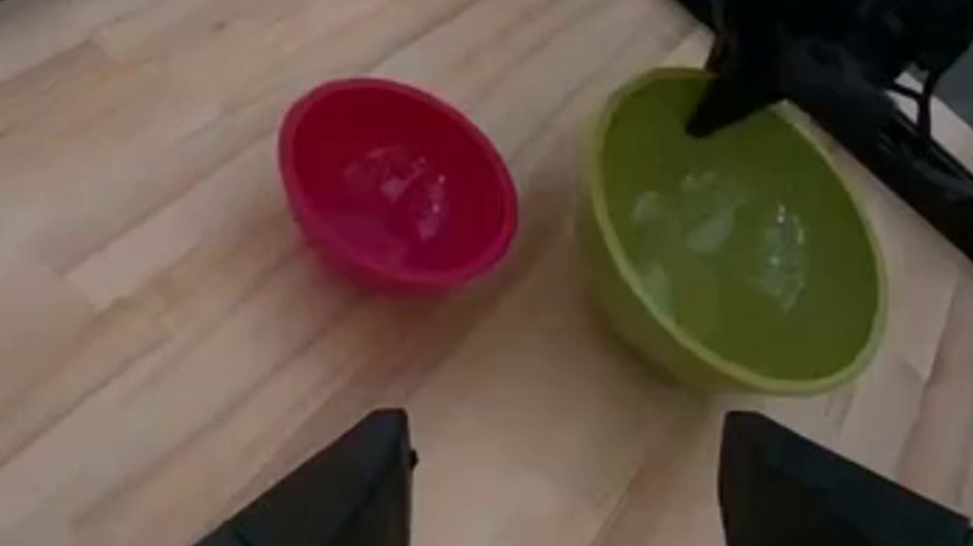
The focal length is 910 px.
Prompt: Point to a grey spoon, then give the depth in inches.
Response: I can't spot any grey spoon.

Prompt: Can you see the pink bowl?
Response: Yes

